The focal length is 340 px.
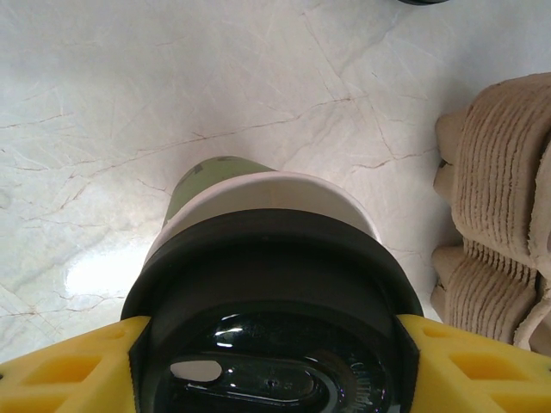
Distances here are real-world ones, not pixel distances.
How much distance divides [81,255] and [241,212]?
0.16 metres

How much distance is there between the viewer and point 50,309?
0.668ft

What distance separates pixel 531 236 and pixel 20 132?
265 millimetres

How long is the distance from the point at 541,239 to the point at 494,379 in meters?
0.14

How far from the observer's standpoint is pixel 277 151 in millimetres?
215

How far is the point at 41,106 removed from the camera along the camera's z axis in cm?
17.1

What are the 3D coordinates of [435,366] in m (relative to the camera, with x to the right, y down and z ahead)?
(0.033, 0.032, 0.068)

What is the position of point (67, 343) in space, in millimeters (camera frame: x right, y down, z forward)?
(-45, 30, 74)

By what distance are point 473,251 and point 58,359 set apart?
0.802 feet

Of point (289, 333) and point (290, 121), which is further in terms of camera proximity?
point (290, 121)

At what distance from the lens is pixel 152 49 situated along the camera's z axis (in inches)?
7.00

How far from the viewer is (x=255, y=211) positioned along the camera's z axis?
0.09m

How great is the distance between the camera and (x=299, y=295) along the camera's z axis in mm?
73

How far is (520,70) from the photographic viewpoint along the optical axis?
0.824 feet

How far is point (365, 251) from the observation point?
84 millimetres

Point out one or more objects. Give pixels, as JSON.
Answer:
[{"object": "coffee", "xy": [215, 175]}]

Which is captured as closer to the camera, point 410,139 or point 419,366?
point 419,366

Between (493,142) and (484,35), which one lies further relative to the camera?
(484,35)
